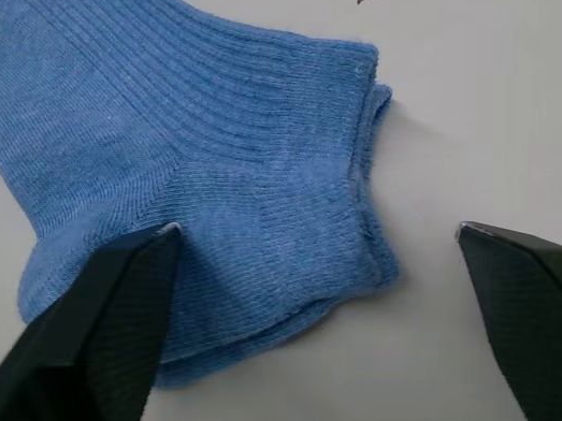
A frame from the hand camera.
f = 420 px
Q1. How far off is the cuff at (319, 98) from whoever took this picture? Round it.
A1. ~10 cm

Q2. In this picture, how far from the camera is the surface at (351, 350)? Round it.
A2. ~9 cm

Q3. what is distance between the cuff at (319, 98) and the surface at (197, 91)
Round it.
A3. ~4 cm

